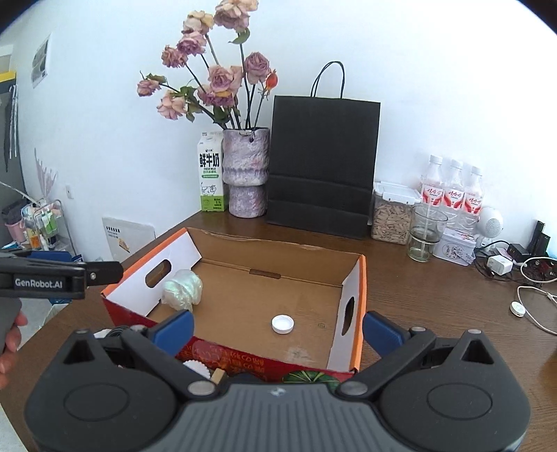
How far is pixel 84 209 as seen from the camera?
1173 mm

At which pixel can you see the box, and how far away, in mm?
(278, 278), 454 mm

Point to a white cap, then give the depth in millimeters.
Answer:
(283, 324), 346 millimeters

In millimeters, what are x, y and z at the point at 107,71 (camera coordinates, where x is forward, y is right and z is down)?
(722, -741, -775)

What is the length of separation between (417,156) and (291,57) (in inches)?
16.54

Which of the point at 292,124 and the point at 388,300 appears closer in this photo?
the point at 388,300

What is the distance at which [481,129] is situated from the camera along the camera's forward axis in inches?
17.86

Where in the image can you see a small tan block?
(218, 377)

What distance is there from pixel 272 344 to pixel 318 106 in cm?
49.4

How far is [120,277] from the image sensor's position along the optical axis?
7.42 inches

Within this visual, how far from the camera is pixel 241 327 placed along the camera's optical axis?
354 millimetres

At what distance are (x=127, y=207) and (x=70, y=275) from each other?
1074 millimetres

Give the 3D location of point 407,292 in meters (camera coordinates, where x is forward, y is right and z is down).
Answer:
(0.423, 0.232, 0.075)

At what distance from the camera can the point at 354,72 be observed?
1.690 feet

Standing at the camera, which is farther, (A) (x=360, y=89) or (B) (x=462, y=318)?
(A) (x=360, y=89)

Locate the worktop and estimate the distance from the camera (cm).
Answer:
(434, 306), 38.6 cm

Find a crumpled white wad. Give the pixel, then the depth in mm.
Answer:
[183,290], 343 mm

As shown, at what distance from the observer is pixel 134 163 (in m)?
0.892

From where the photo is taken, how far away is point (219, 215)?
719 millimetres

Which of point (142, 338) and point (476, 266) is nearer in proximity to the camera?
point (142, 338)

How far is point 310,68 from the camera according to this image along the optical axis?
54.7 cm

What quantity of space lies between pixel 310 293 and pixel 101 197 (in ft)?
3.923
